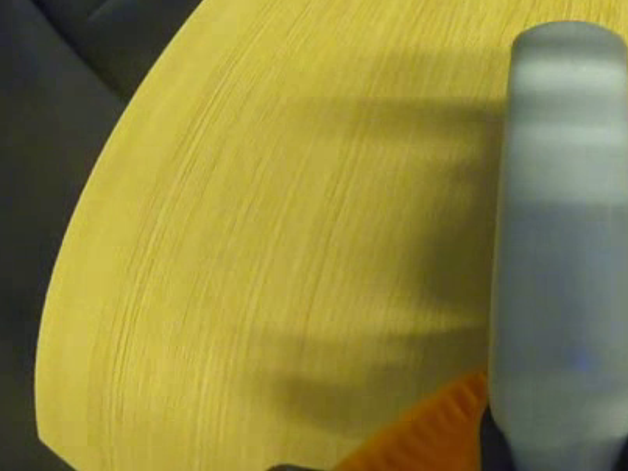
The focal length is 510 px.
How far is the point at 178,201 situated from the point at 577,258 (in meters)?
0.237

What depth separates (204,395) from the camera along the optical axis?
0.799ft

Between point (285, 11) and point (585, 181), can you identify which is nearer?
point (585, 181)

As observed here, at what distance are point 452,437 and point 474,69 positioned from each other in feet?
0.677

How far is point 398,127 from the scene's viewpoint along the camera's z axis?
0.243 m

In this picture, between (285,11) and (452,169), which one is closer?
(452,169)

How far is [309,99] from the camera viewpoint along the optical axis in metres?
0.276

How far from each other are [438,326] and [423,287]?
0.020 metres

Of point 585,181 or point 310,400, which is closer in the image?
point 585,181

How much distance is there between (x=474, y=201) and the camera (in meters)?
0.211

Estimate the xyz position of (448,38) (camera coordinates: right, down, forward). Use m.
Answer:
(0.069, -0.125, 0.252)

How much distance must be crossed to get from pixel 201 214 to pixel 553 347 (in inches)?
8.50

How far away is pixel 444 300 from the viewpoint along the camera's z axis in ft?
0.666

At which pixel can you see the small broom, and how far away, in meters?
[566,230], 0.109 meters

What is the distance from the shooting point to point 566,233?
0.358 ft

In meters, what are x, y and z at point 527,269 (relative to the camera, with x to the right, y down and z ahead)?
(0.050, 0.010, 0.112)

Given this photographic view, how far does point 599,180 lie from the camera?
10.9 cm

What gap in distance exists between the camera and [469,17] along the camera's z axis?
0.822ft
